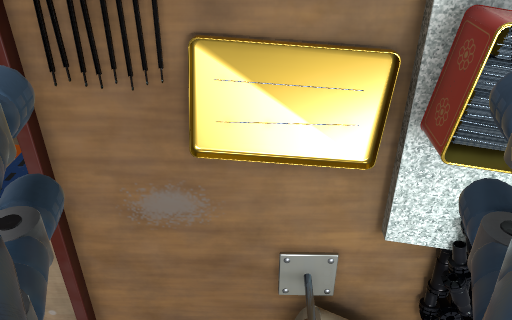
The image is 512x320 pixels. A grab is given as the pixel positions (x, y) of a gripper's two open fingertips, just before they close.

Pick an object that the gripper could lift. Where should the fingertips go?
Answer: [[280, 168], [283, 147]]

